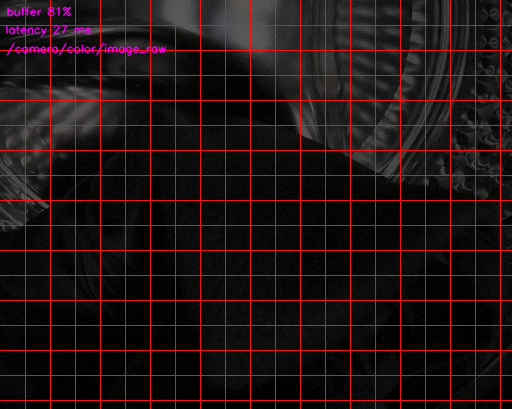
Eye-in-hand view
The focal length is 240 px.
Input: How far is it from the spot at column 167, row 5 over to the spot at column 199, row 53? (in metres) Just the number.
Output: 0.037
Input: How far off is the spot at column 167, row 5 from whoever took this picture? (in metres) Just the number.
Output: 0.104
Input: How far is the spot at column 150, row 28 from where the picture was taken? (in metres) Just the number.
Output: 0.112
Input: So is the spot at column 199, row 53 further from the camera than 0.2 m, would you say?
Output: no
